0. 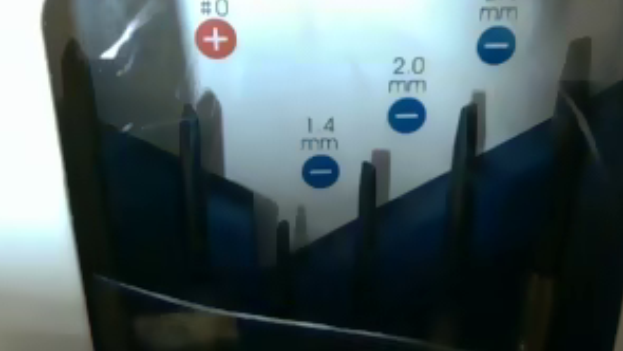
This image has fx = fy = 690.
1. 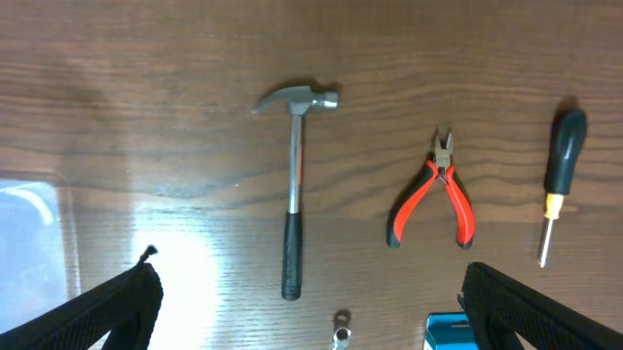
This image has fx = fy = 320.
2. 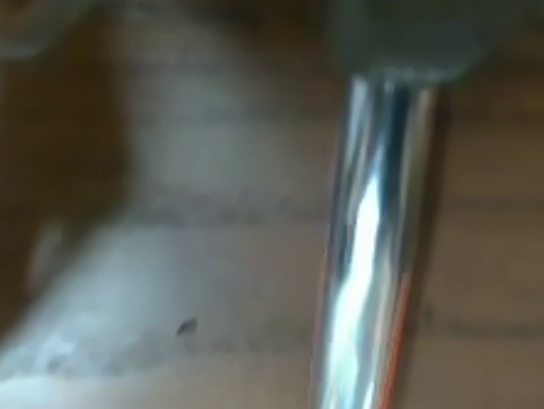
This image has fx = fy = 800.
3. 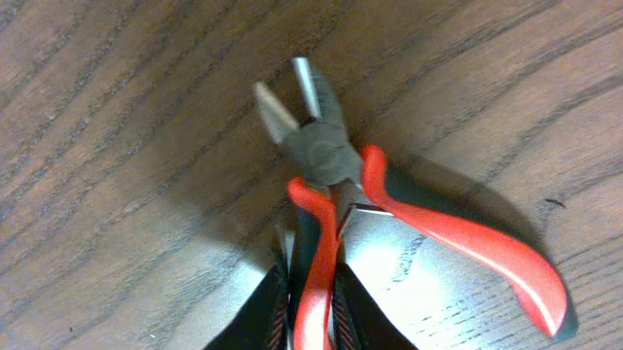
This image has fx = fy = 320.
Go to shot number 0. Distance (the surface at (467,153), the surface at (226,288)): 1.1 inches
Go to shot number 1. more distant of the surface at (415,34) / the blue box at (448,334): the blue box at (448,334)
